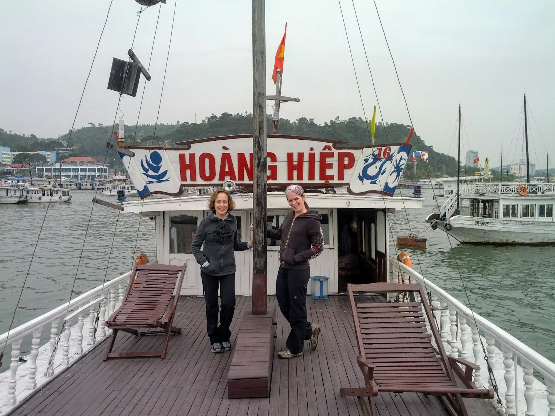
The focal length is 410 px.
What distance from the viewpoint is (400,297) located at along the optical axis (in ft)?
23.7

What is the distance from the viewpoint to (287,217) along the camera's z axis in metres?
4.49

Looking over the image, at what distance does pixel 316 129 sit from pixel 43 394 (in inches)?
1483

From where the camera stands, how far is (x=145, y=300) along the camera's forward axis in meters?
5.06

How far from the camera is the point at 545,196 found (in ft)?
95.6

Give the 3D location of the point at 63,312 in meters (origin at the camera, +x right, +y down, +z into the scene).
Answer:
(-2.34, 1.14, 4.45)

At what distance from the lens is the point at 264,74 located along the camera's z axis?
4.72 metres

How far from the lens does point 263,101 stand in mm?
4734

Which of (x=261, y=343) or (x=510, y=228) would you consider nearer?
(x=261, y=343)

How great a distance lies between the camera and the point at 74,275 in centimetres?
1866

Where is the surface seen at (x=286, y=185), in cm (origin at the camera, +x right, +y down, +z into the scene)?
(16, -38, 701)

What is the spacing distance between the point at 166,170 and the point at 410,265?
432cm

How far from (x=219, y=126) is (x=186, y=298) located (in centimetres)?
2817

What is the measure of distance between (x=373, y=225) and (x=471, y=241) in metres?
24.1

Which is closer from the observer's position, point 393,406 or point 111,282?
point 393,406

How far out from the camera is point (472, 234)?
28906mm

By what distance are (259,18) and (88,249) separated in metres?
23.6

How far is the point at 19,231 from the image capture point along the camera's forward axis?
33.0 metres

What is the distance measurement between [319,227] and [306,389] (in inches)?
61.7

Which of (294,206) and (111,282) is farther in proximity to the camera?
(111,282)

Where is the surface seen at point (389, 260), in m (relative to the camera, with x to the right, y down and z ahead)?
(2.08, 0.99, 7.62)

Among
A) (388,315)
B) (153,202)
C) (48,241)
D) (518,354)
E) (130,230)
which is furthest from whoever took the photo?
(130,230)

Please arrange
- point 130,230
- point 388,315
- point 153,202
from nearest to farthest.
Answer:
1. point 388,315
2. point 153,202
3. point 130,230
